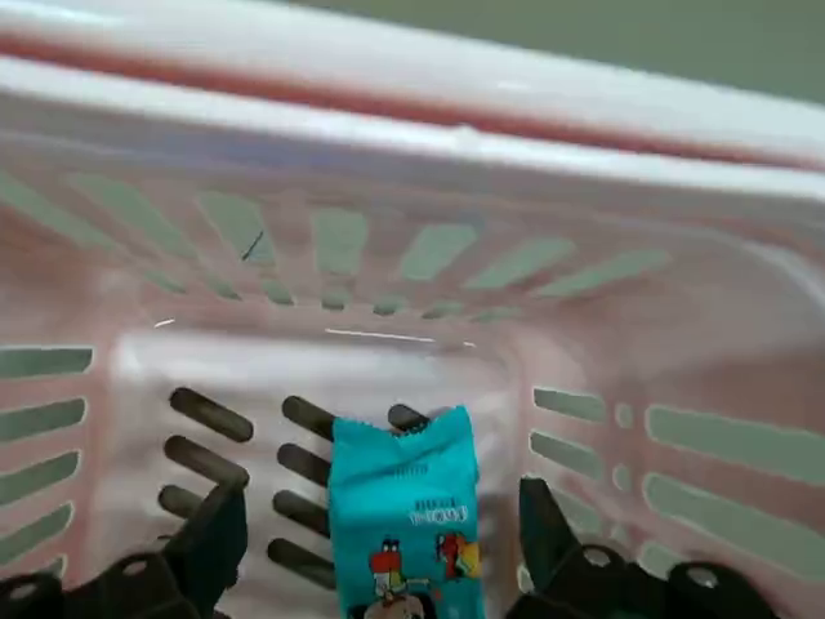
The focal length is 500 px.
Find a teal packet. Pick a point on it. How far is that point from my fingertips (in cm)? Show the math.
Where the fingertips would meet: at (386, 486), depth ≈ 15.6 cm
Teal packet: at (404, 513), depth ≈ 16.5 cm
Ahead = object depth - fingertip depth = 16.5 - 15.6 = 0.9 cm
Right of the fingertips ≈ 0.5 cm
Down from the fingertips ≈ 1.2 cm
Distance = √(ahead² + right² + down²) = √(0.9² + 0.5² + 1.2²) = 1.6 cm
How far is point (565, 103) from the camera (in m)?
0.052
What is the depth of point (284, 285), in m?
0.149
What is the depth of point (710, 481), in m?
0.099
